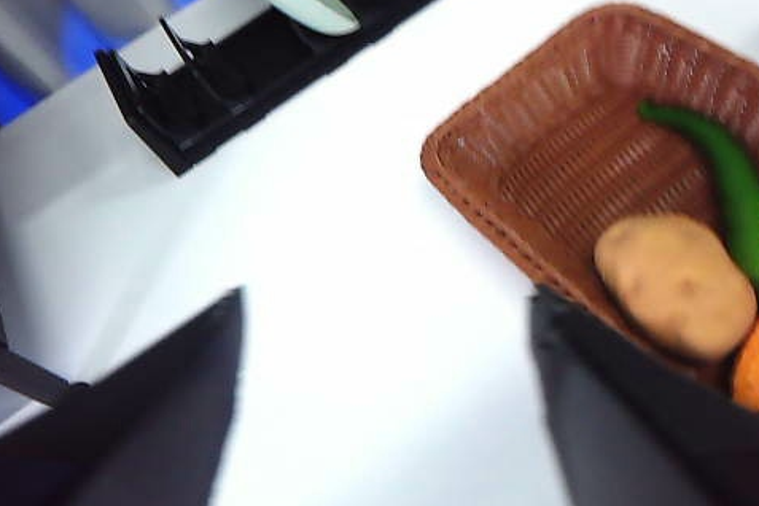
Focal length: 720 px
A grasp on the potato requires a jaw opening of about 6.6 cm.
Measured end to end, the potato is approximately 9.3 cm.
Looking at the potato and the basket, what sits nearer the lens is the potato.
